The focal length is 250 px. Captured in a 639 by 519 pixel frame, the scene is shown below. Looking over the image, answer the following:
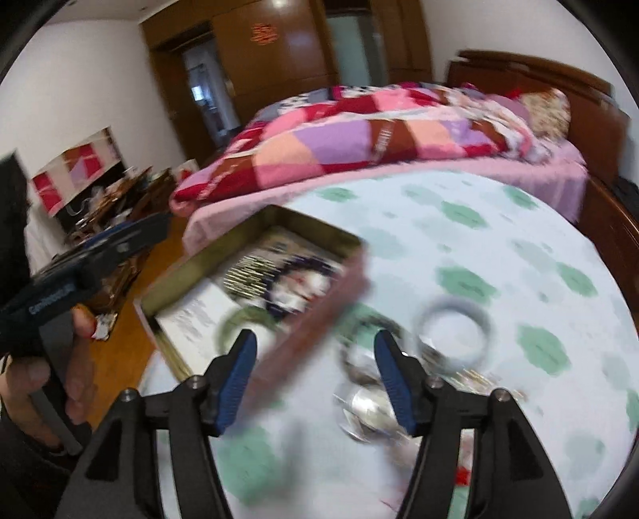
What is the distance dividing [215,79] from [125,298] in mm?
4075

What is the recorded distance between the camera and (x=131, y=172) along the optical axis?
4.787 feet

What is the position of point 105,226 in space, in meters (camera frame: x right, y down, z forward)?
(-1.444, -0.325, 1.233)

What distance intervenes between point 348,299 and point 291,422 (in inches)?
4.70

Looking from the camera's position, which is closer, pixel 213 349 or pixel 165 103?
pixel 213 349

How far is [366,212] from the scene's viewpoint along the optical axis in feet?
1.043

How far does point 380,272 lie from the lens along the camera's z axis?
0.246m

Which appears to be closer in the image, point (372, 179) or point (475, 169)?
point (372, 179)

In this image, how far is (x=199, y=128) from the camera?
9.933ft

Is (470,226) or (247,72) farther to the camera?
(247,72)

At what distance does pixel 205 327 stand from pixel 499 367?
0.902 feet

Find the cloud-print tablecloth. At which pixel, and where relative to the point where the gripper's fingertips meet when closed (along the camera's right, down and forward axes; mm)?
[499, 248], offset (219, -65, 95)

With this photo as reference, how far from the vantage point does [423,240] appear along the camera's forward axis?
0.856 ft

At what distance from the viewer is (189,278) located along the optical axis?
25.2cm

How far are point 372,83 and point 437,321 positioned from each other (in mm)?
4014

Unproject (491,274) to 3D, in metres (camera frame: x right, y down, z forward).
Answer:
(0.188, 0.002, 0.207)

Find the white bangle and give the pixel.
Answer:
(453, 333)

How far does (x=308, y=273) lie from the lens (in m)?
0.259

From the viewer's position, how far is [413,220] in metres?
0.287
